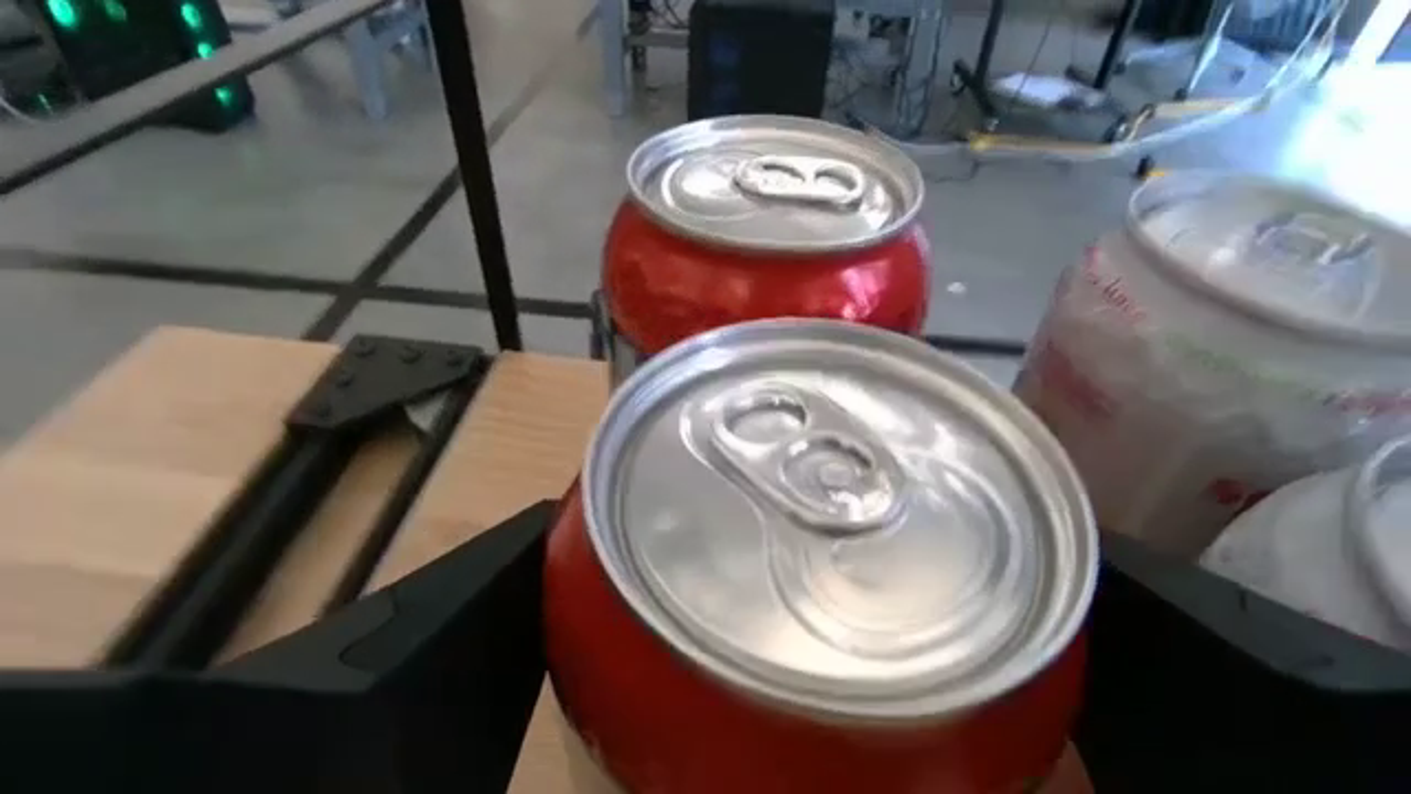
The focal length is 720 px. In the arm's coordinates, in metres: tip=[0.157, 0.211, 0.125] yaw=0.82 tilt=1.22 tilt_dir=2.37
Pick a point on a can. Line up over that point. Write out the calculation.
Can: at (821, 572)
Spot straight below the gripper: (777, 529)
Gap right in the picture ≈ -0.001 m
Gap up in the picture ≈ -0.027 m
Picture right, in the arm's axes = (cos(yaw), sin(yaw)) = (cos(0.82), sin(0.82)) = (0.682, 0.731)
Picture up, in the arm's axes = (-sin(yaw), cos(yaw)) = (-0.731, 0.682)
Move = gap right * picture right + gap up * picture up = -0.001 * (0.682, 0.731) + (-0.027) * (-0.731, 0.682) = (0.019, -0.019) m
Goal = tip + move = (0.157, 0.211) + (0.019, -0.019) = (0.176, 0.192) m
Distance to move = sqrt(0.019^2 + (-0.019)^2) = 0.027 m
Lined up before moving (within 0.02 m)? 0.027 >= 0.02, so no
